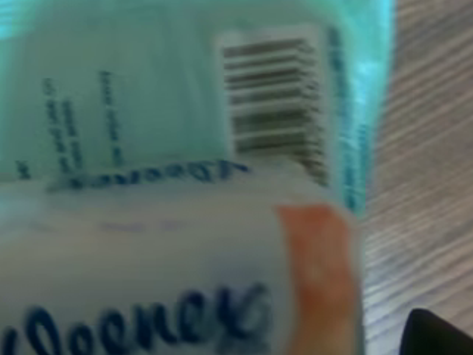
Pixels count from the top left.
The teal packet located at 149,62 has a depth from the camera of 7 centimeters.
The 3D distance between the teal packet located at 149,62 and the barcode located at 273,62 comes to 2 centimeters.
